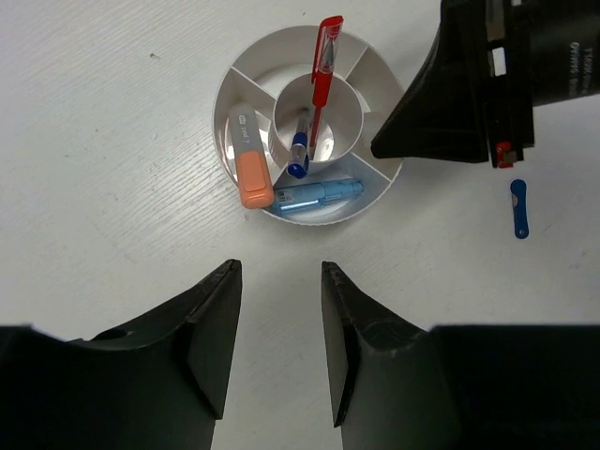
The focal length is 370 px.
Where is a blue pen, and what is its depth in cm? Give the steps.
Location: (307, 197)
Edge pixels: (314, 183), (318, 207)
Apparent size = sqrt((318 - 314)**2 + (207 - 183)**2) = 24 px
True size ~ 2.0 cm
Distance from the camera = focal length * true size / apparent size = 370 * 2.0 / 24 = 30.8 cm
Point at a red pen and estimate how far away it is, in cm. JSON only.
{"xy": [330, 28], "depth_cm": 21.0}
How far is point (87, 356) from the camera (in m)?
0.043
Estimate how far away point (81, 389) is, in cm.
4.4
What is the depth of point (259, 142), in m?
0.278
